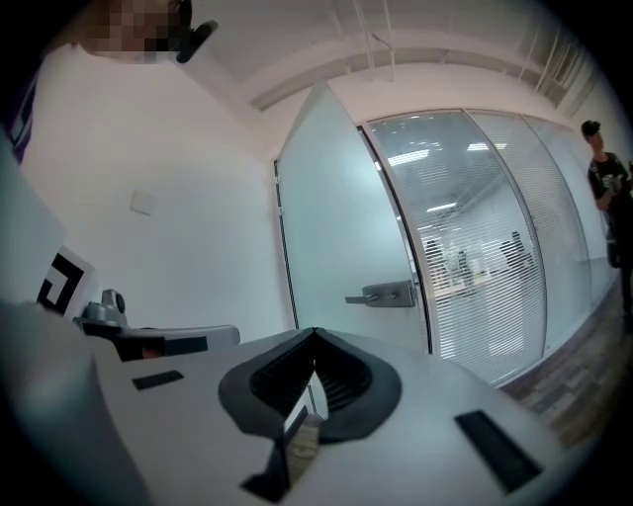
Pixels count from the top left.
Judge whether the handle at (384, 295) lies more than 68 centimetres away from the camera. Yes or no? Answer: no
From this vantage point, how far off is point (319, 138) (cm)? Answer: about 66.3 centimetres
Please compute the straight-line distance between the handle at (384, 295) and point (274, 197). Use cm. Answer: about 111.1 centimetres
